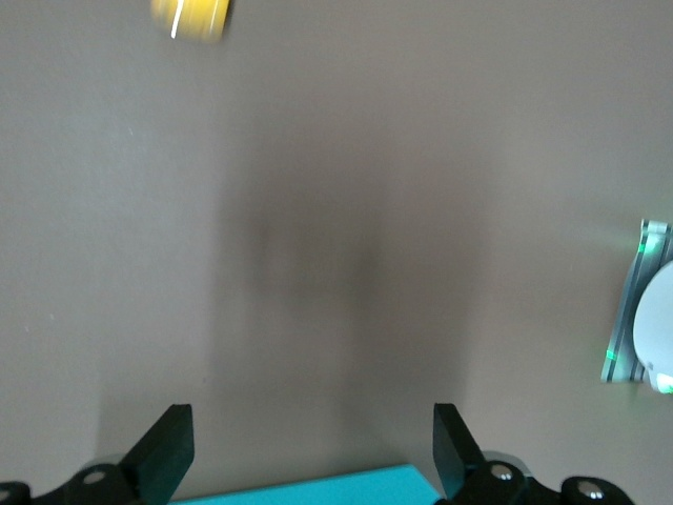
How far forward along the gripper's pointing direction does the yellow beetle car sit relative to the gripper's fingertips? Use mm. Number only.
143
What is the two-direction offset between the gripper axis and the yellow beetle car? Use mm. Number only. Use signs: + is left and up.
[89, 219]
